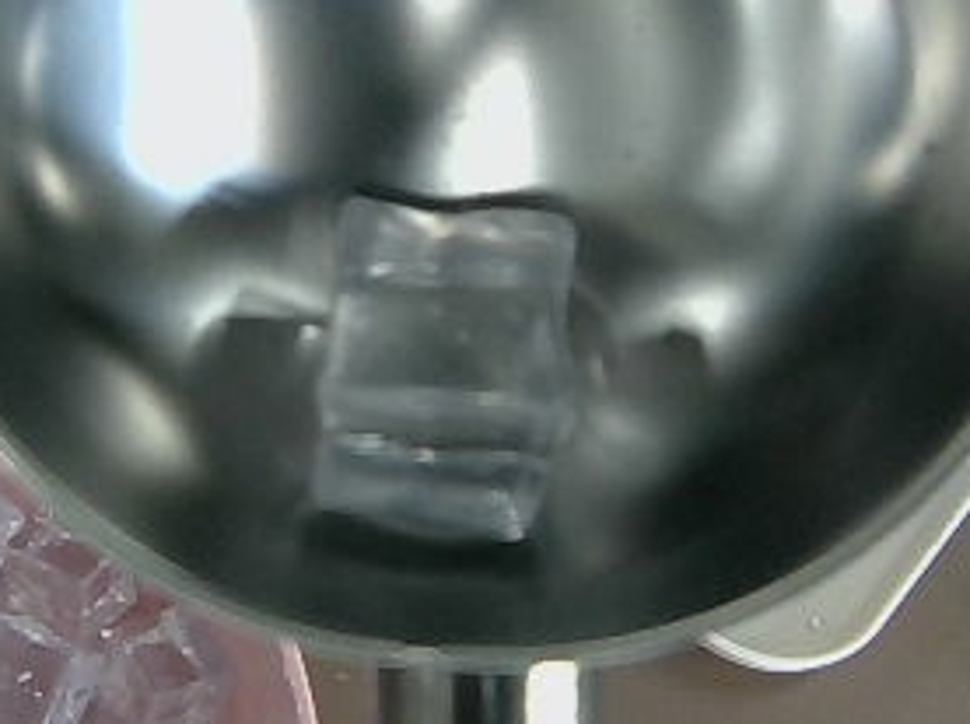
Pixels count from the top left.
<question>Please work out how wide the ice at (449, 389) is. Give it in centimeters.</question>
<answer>My estimate is 2.1cm.</answer>
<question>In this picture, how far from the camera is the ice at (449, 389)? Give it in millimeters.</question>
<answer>Maybe 135mm.</answer>
